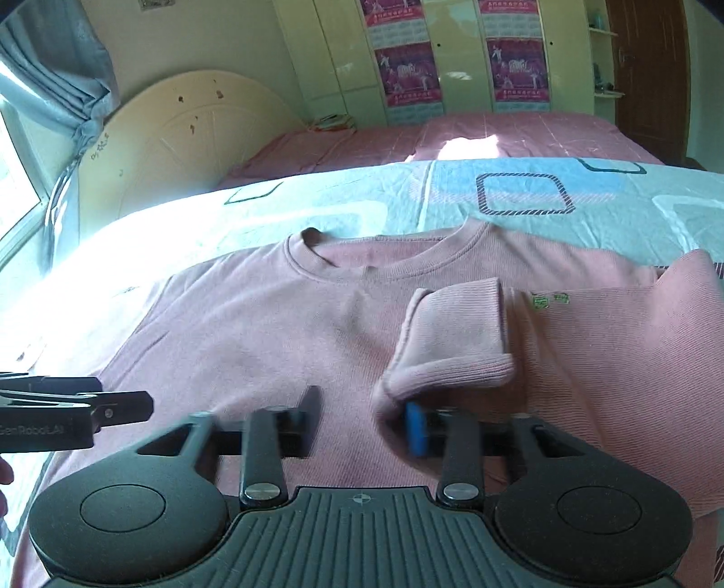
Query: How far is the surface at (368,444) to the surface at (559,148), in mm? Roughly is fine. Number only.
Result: 1221
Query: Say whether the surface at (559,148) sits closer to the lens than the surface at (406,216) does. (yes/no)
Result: no
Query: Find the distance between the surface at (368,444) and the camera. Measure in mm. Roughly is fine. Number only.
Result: 165
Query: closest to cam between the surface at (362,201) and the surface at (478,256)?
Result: surface at (478,256)
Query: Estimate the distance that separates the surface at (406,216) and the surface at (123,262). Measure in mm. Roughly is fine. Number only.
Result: 496
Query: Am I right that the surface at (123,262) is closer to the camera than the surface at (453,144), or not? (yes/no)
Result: yes
